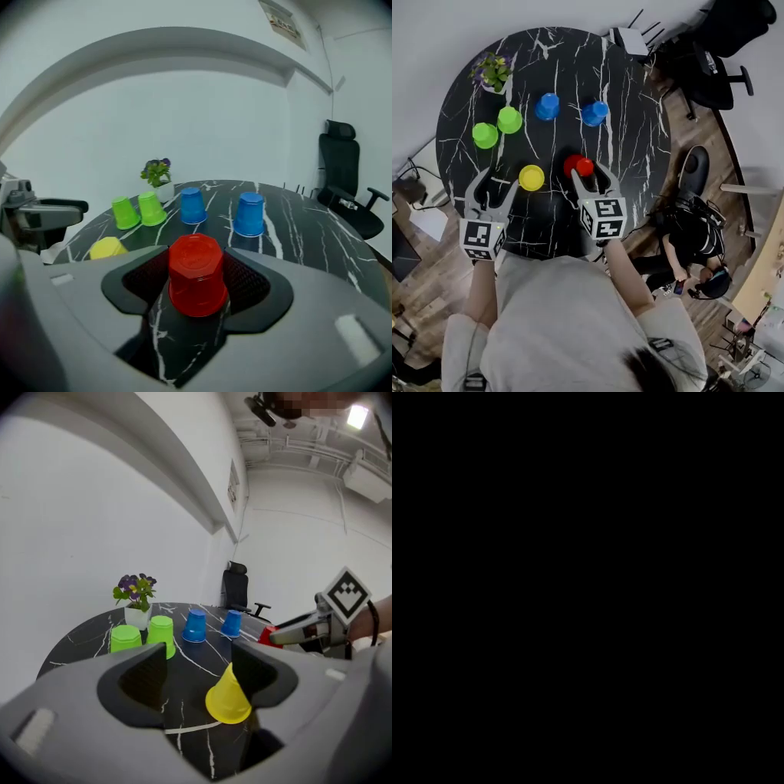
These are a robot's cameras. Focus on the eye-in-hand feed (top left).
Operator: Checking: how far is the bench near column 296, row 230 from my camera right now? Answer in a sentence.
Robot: The camera depth at the bench near column 296, row 230 is 207 mm.
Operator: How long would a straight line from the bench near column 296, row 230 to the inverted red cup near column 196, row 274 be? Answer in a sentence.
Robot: The inverted red cup near column 196, row 274 lies at a distance from the bench near column 296, row 230 of about 254 mm.
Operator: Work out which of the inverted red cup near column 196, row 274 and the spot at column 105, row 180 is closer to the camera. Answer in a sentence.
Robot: From the camera's viewpoint, the closer of the inverted red cup near column 196, row 274 and the spot at column 105, row 180 is the inverted red cup near column 196, row 274.
